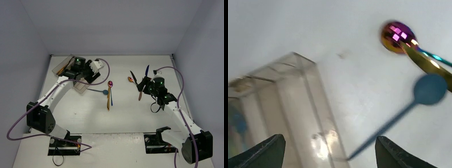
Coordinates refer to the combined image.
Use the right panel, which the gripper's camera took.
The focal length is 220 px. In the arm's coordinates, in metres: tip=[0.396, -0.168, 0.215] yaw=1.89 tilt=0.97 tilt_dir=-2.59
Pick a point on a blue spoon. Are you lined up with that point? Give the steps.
Blue spoon: pixel (430, 88)
Where the gripper would land if it went straight down: (375, 132)
Gap right in the image ≈ 0.076 m
Gap up in the image ≈ 0.060 m
Image right, in the arm's axes = (cos(yaw), sin(yaw)) = (cos(1.89), sin(1.89)) = (-0.314, 0.949)
Image up, in the arm's axes = (-sin(yaw), cos(yaw)) = (-0.949, -0.314)
Move = gap right × image right + gap up × image up = 0.076 × (-0.314, 0.949) + 0.060 × (-0.949, -0.314) = (-0.081, 0.053) m
Target = tip + move = (0.396, -0.168) + (-0.081, 0.053) = (0.315, -0.115) m
Length of the move = √((-0.081)² + 0.053²) = 0.097 m
Lined up (within 0.02 m)? 0.097 ≥ 0.02, so no
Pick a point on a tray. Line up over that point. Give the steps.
Tray: pixel (297, 111)
Where the gripper would land if it went straight down: (375, 132)
Gap right in the image ≈ -0.129 m
Gap up in the image ≈ 0.033 m
Image right, in the arm's axes = (cos(yaw), sin(yaw)) = (cos(1.89), sin(1.89)) = (-0.314, 0.949)
Image up, in the arm's axes = (-sin(yaw), cos(yaw)) = (-0.949, -0.314)
Move = gap right × image right + gap up × image up = -0.129 × (-0.314, 0.949) + 0.033 × (-0.949, -0.314) = (0.009, -0.133) m
Target = tip + move = (0.396, -0.168) + (0.009, -0.133) = (0.405, -0.301) m
Length of the move = √(0.009² + (-0.133)²) = 0.133 m
Lined up to begin with (within 0.02 m)? 0.133 ≥ 0.02, so no
